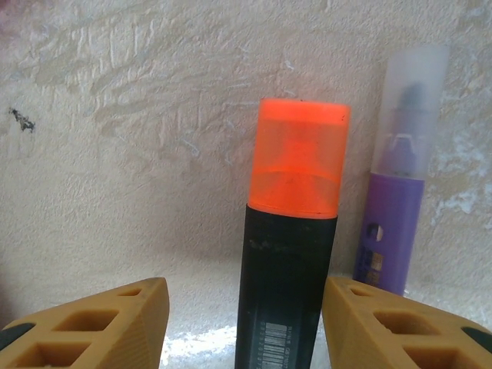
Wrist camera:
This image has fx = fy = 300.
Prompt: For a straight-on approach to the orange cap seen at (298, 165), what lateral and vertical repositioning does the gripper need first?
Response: 0.5 inches right and 1.6 inches up should do it.

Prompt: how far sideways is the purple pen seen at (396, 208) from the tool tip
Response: Something like 1.7 inches right.

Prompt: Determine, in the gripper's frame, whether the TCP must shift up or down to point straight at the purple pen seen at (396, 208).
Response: To aim directly at the purple pen seen at (396, 208), the end effector must shift, in its own frame, up.

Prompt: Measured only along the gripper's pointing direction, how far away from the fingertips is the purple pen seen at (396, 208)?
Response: It's 0.3 inches.

